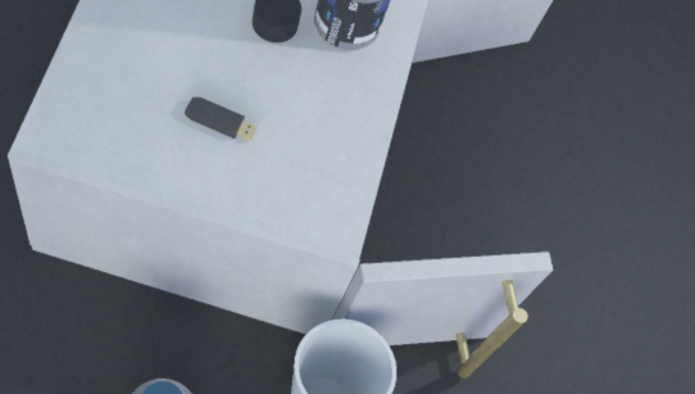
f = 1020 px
camera depth of the cap at column 276, row 14 (centimetres): 77.6
estimated depth of the plug at column 219, row 118 (centimetres): 74.2
the point at column 318, row 96 depth (from camera) (centimetres): 77.6
the point at column 371, row 243 distance from viewpoint (centimetres): 90.9
more remote of the point at column 353, row 335 and the point at column 476, row 111: point at column 476, row 111
the point at column 135, row 104 camera depth (centimetres): 74.4
depth at the point at column 637, row 41 (centimetres): 106.5
the point at column 337, row 35 z-depth (centimetres): 78.0
